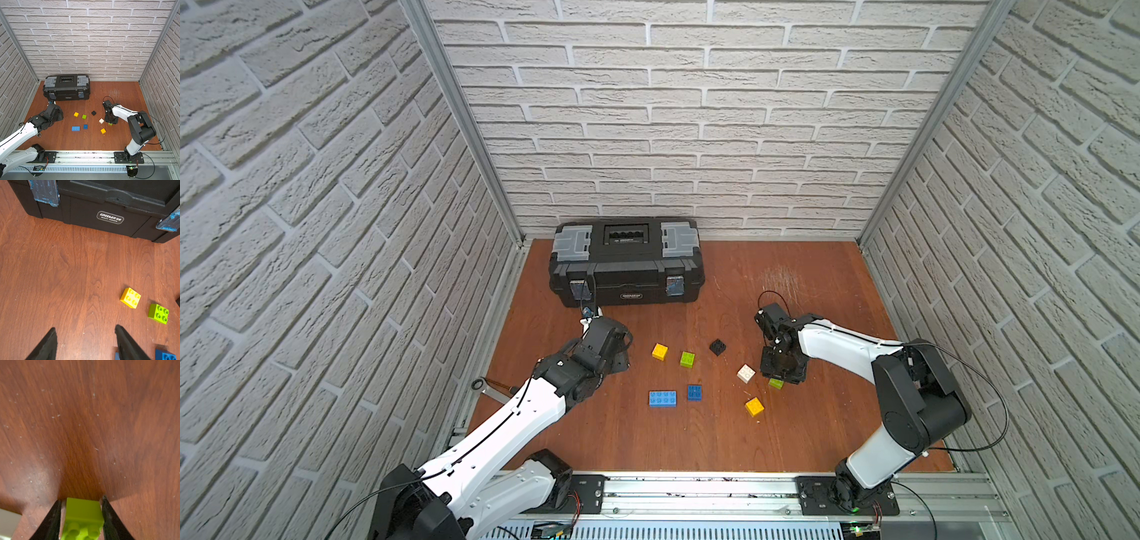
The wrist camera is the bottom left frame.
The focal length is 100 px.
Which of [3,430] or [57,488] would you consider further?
[57,488]

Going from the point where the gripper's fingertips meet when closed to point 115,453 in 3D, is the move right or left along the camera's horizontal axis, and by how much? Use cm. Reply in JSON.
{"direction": "right", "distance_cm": 2.4}

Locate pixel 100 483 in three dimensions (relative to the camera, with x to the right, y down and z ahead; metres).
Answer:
(0.009, 0.027, 0.089)

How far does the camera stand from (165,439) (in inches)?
3.28

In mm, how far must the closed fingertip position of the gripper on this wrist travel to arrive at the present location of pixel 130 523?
55

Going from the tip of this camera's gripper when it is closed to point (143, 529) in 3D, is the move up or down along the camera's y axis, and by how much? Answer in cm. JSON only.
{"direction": "down", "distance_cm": 3.4}

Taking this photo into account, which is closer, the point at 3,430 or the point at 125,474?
the point at 3,430

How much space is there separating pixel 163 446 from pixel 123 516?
2.93 inches

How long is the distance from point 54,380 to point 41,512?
102mm

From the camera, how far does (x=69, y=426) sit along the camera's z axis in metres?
0.070

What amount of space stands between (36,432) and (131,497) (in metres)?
0.098

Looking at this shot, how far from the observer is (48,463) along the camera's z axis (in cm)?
7.7

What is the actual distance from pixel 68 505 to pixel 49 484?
0.022 m

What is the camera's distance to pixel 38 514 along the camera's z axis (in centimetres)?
9.2

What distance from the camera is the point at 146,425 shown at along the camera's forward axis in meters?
0.077

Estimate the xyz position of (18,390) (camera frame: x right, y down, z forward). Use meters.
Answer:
(-0.044, -0.034, 0.059)

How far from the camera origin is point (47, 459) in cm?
7.5

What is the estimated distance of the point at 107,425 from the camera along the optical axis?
0.240 feet

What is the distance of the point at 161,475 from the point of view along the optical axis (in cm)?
9.4

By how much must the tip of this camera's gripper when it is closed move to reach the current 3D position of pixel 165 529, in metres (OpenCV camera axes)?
(0.092, 0.036, 0.027)

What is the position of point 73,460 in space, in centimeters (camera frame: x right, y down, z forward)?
(-1.3, 0.8, 7.8)

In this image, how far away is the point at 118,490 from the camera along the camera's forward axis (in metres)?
0.093

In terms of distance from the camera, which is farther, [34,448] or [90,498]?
[90,498]

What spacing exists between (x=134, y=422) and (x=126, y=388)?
2.2 centimetres

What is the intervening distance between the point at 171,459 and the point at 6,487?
0.140 meters
